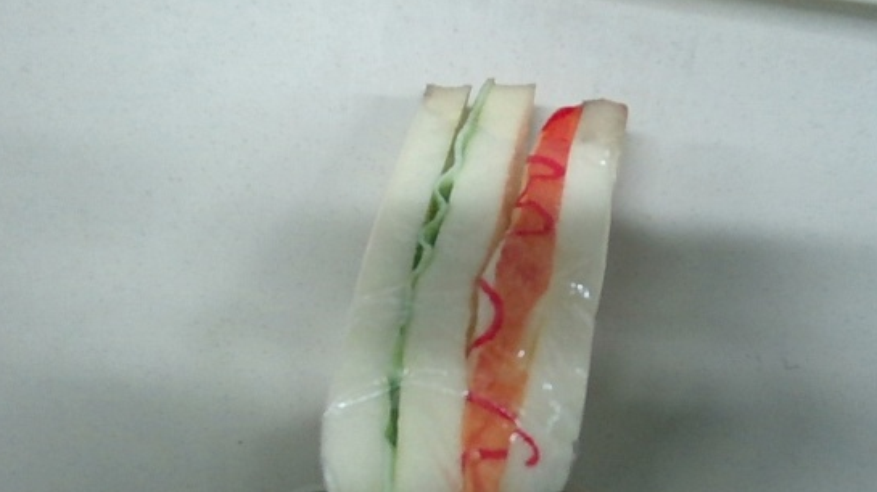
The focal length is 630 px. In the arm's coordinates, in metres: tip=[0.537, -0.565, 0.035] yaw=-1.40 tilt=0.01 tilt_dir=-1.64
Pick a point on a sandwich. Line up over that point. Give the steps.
Sandwich: at (481, 346)
Spot straight below the gripper: (453, 455)
Gap right in the image ≈ 0.008 m
Gap up in the image ≈ 0.042 m
Image right, in the arm's axes = (cos(yaw), sin(yaw)) = (cos(-1.40), sin(-1.40)) = (0.170, -0.985)
Image up, in the arm's axes = (-sin(yaw), cos(yaw)) = (0.985, 0.170)
Move = gap right × image right + gap up × image up = 0.008 × (0.170, -0.985) + 0.042 × (0.985, 0.170) = (0.043, -0.001) m
Target = tip + move = (0.537, -0.565) + (0.043, -0.001) = (0.580, -0.566) m
Distance to move = √(0.043² + (-0.001)²) = 0.043 m
Lined up already (within 0.02 m)? 0.043 ≥ 0.02, so no
